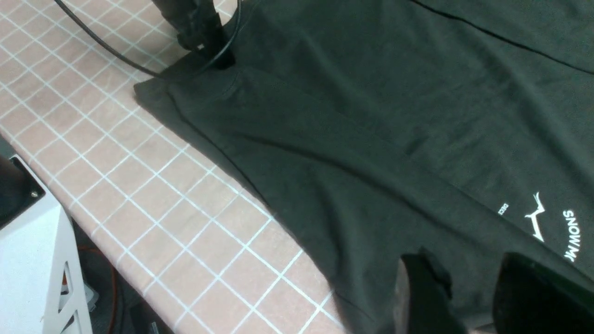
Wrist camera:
Which is at less depth: the spot at pixel x=21, y=101 or the spot at pixel x=229, y=312?
the spot at pixel x=229, y=312
Tell me the distance from the viewpoint to the spot at pixel x=543, y=260. A rough figure will do.
around 38 cm
Range to the spot at pixel x=386, y=258? A rough figure will do.
around 39 cm
Determine the distance from the spot at pixel x=21, y=101 to the spot at pixel x=229, y=312. A rough figure will do.
around 41 cm
What distance separates the spot at pixel x=60, y=242 from the camera? A rough figure will do.
around 46 cm
how far away is the spot at pixel x=268, y=178 from the camera in this shot
A rough figure will do.
around 45 cm
How far off is the spot at pixel x=118, y=266 from whoever took this picture? A rough figure will do.
around 43 cm
